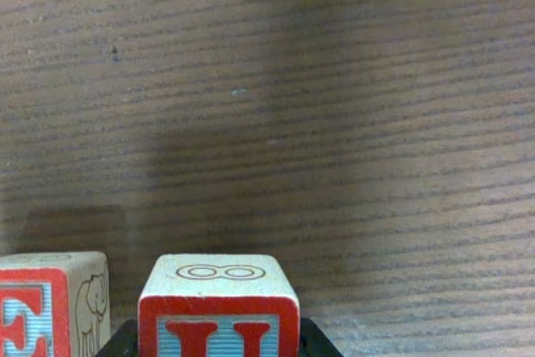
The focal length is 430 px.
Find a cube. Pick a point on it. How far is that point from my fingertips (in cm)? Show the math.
Where the fingertips would meet: at (205, 347), depth ≈ 9.5 cm
Cube: at (217, 311), depth ≈ 7.6 cm
Ahead = object depth − fingertip depth = 7.6 − 9.5 = -1.9 cm
Right of the fingertips ≈ 0.2 cm
Down from the fingertips ≈ -1.3 cm
Straight-line distance = √(ahead² + right² + down²) = √((-1.9)² + 0.2² + (-1.3)²) = 2.3 cm
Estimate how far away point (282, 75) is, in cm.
12.3
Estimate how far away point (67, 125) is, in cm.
12.7
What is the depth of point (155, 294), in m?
0.077
